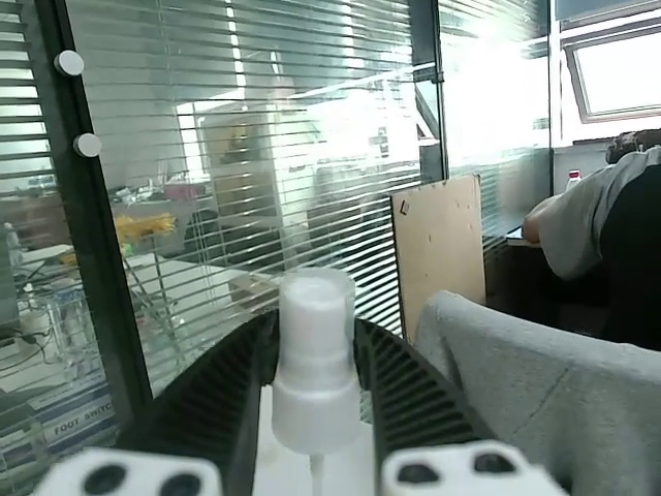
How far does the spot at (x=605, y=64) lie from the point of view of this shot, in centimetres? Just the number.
167.0
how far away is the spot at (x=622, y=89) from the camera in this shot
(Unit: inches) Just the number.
65.8
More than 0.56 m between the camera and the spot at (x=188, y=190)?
yes
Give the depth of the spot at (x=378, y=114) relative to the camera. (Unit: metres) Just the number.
1.038
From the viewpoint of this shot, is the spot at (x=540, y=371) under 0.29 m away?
no
